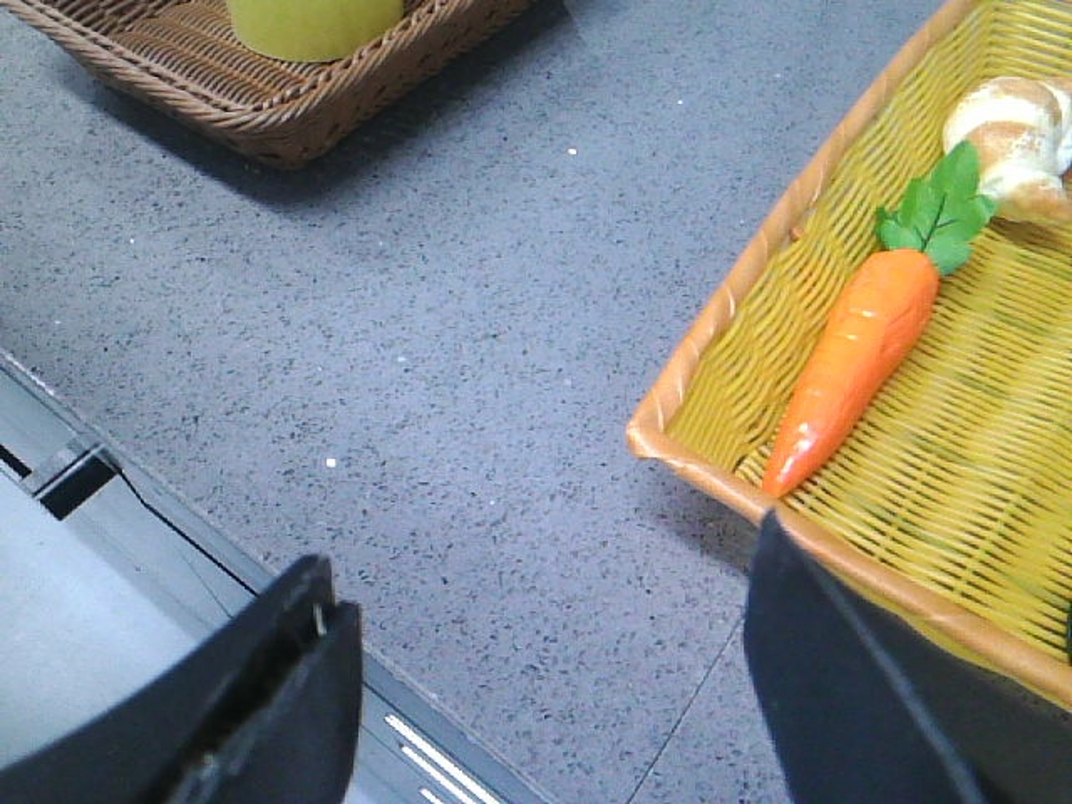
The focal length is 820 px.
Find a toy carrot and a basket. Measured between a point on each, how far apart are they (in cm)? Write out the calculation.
Toy carrot: at (880, 314), depth ≈ 35.8 cm
Basket: at (940, 511), depth ≈ 34.1 cm
Difference across the image ≈ 8.4 cm
Depth difference = 35.8 − 34.1 = 1.7 cm
Distance = √(difference across the image² + depth difference²) = √(8.4² + 1.7²) = 8.6 cm
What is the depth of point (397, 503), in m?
0.347
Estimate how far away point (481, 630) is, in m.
0.316
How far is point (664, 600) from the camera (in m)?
0.324
